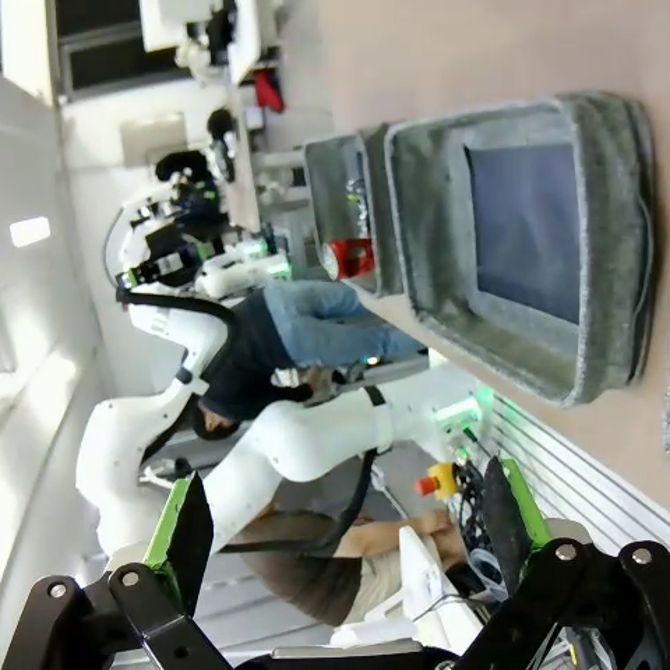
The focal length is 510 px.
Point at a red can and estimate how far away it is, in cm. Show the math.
Pixel: (348, 257)
Endpoints: (344, 239), (351, 277)
Apparent span = √((351 − 344)² + (277 − 239)²) = 39 px
Real span ≈ 5.2 cm
Depth = focal length × real span ÷ apparent span = 510 × 5.2 ÷ 39 = 68.0 cm
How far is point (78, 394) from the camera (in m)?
4.35
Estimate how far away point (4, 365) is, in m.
2.92
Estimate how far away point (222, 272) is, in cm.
235.1
